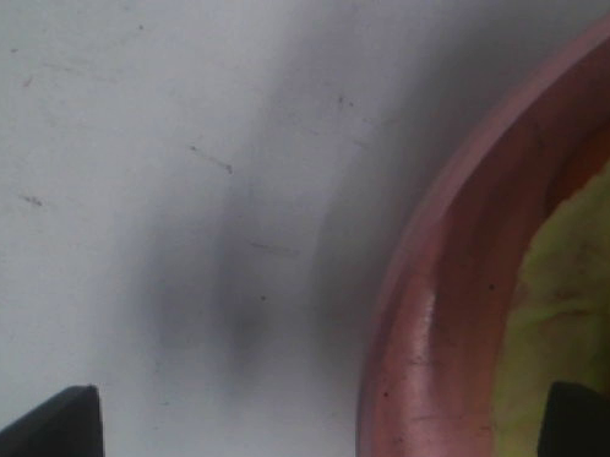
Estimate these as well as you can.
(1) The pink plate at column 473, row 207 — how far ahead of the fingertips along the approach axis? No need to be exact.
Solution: 36 millimetres along the approach axis.
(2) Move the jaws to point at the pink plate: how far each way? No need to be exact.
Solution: Move the gripper 36 millimetres right and 35 millimetres up.
